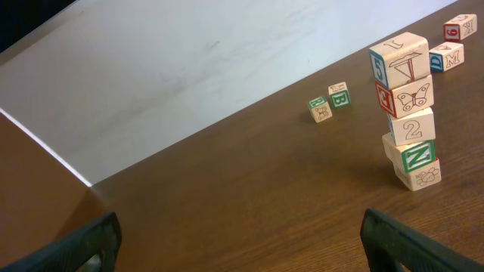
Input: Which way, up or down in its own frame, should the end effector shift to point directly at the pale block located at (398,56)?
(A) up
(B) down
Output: A
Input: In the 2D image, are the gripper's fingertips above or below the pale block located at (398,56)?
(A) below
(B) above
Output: A
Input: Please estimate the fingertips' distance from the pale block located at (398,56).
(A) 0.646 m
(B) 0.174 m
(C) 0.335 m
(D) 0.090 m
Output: B
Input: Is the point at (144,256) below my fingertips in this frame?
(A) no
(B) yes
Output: B
